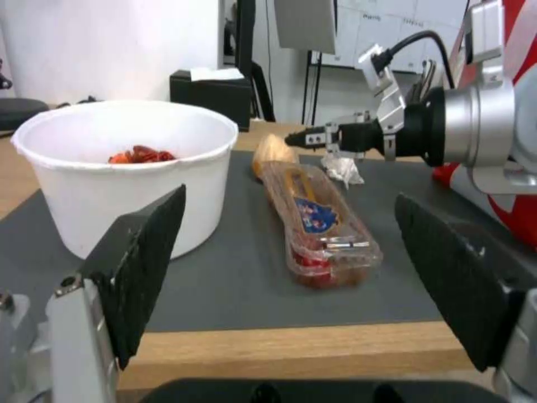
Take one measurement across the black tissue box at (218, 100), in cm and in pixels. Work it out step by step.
Actual span: about 19.5 cm
Opposite edges: (170, 94), (249, 105)
Span in pixels = sqrt((249 - 170)^2 + (105 - 94)^2) = 80 px
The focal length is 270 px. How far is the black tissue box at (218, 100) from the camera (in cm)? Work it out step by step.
Distance = focal length * actual span / span in pixels = 270 * 19.5 / 80 = 65.8 cm
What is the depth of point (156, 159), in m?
0.387
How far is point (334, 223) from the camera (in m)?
0.315
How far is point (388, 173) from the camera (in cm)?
56.4
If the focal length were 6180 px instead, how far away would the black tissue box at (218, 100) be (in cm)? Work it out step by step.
Distance = focal length * actual span / span in pixels = 6180 * 19.5 / 80 = 1506.4 cm
